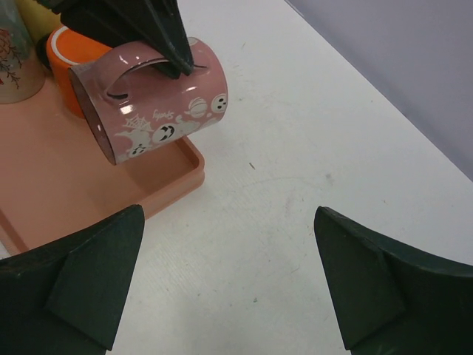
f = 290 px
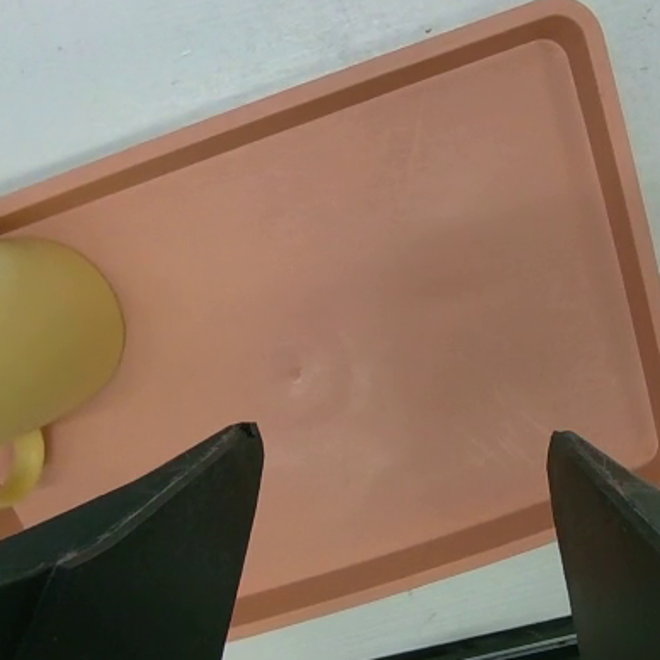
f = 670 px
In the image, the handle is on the left.
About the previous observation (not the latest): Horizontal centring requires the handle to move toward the right.
